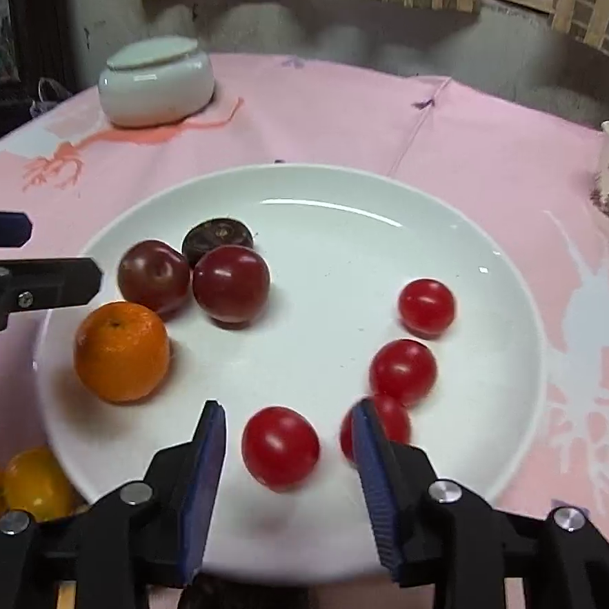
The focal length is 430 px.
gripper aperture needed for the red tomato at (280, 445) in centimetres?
Just about 3.2 cm.
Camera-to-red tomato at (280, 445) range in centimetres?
That's 15.2 cm.
